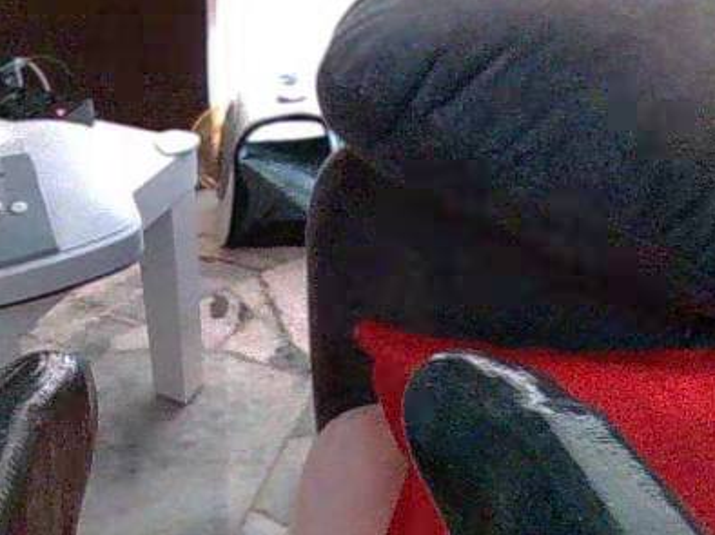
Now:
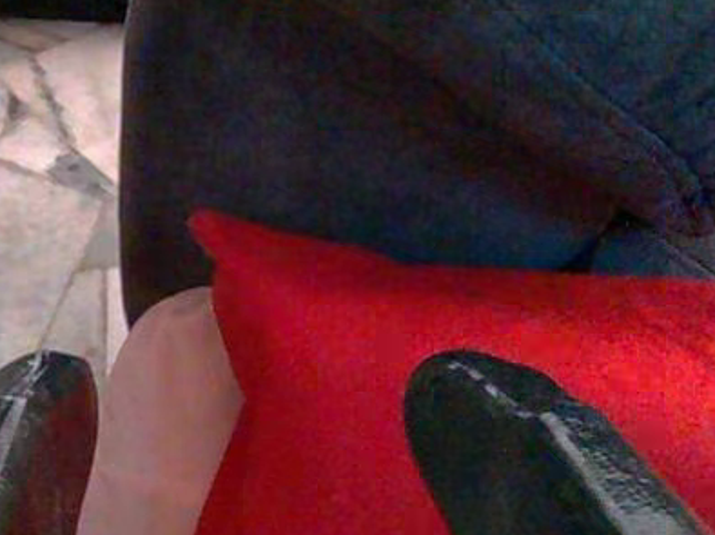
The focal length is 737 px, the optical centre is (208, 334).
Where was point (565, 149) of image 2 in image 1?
[598, 264]
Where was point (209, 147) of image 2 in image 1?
[367, 296]
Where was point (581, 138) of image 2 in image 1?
[604, 254]
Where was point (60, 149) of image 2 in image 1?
[279, 342]
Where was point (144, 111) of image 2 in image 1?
[322, 277]
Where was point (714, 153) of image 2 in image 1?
[707, 254]
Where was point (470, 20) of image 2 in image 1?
[505, 188]
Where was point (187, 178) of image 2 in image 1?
[355, 321]
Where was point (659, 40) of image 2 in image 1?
[631, 185]
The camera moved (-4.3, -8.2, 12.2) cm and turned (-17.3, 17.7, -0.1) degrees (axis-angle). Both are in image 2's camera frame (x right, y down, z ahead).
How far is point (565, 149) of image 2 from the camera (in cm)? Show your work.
Same point in image 1: (598, 264)
Lens distortion: small
Corrected for the turn = (598, 264) rotated by (17.3, -17.7, 0.1) degrees = (357, 45)
Parallax in x = 357 - 565 = -208 px
Pixels from centre = 357 - 208 = 149 px
Depth = (focal length * move right - pixels from centre * move ahead) / parallax = (737 * (-4.3) - 149 * 12.2) / (-208) = (-3169.1 - 1817.8) / (-208) = -4986.9 / (-208) = 24.0 cm
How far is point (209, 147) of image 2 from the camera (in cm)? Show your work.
Same point in image 1: (367, 296)
Lens distortion: small
Corrected for the turn = (367, 296) rotated by (17.3, -17.7, 0.1) degrees = (138, 63)
Parallax in y = 63 - 147 = -84 px
Pixels from centre = 63 - 334 = -271 px
Depth = (focal length * move down - pixels from centre * move ahead) / parallax = (737 * (-8.2) - (-271) * 12.2) / (-84) = (-6043.4 - (-3306.2)) / (-84) = -2737.2 / (-84) = 32.6 cm
